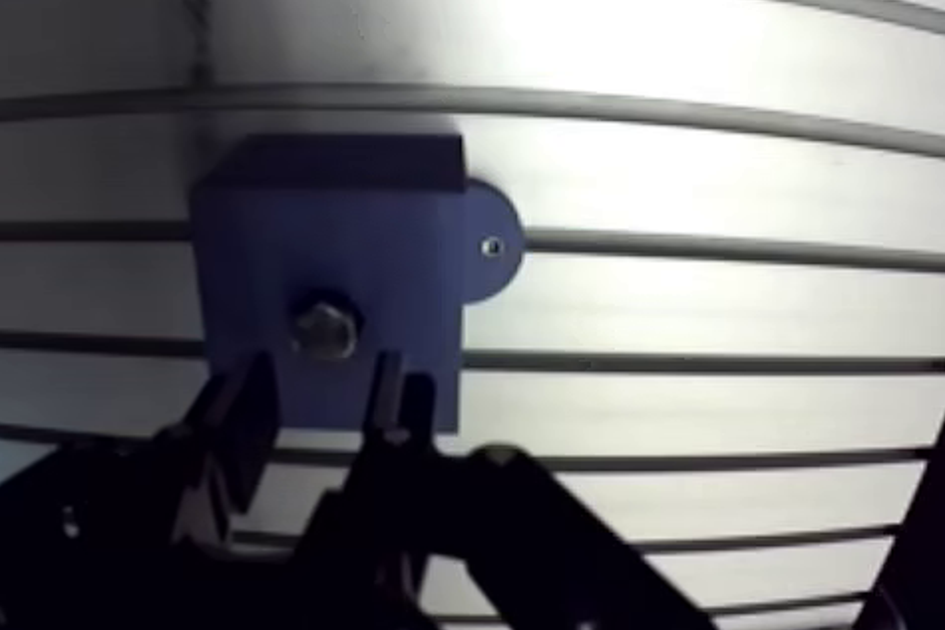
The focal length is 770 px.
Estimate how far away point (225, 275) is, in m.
0.201
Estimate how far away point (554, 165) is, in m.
0.261
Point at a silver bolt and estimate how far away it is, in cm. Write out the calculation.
Position in the image: (323, 322)
Endpoints: (292, 326), (357, 335)
Size in pixels = √((357 − 292)² + (335 − 326)²) = 66 px
Actual size ≈ 1.8 cm
Depth = focal length × actual size ÷ size in pixels = 770 × 1.8 ÷ 66 = 21.0 cm
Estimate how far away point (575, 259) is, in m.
0.277
